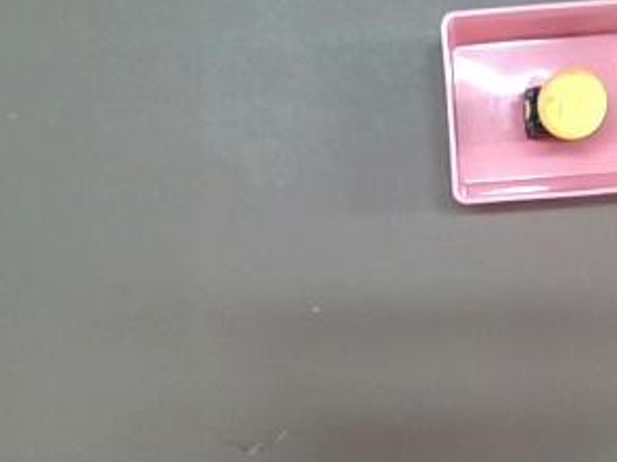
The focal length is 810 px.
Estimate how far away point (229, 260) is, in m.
0.555
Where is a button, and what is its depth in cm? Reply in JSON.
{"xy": [574, 103], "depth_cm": 45.7}
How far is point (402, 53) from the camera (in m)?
0.530
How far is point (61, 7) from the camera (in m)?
0.522
